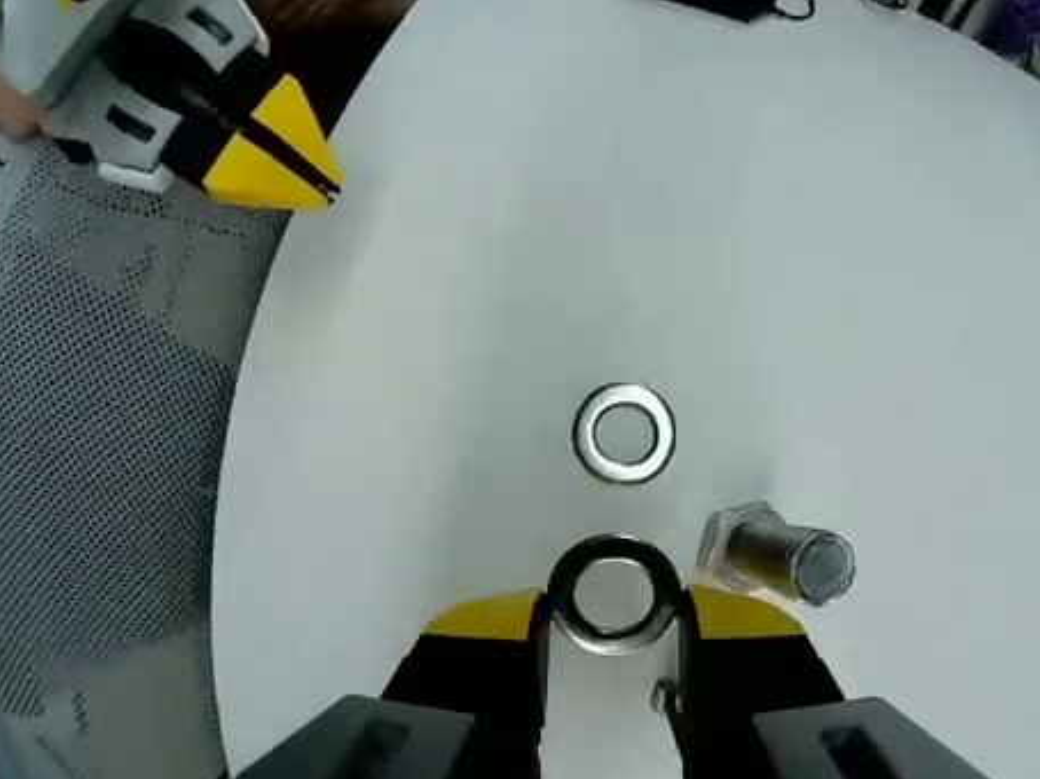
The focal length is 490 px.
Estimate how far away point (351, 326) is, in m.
0.184
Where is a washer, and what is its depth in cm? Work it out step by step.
Position in the image: (635, 395)
Edge pixels: (573, 433), (674, 433)
Apparent size = 674 - 573 = 101 px
True size ≈ 3.6 cm
Depth = focal length × true size / apparent size = 490 × 3.6 / 101 = 17.5 cm
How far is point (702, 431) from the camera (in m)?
0.171
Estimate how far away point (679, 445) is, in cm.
17.0
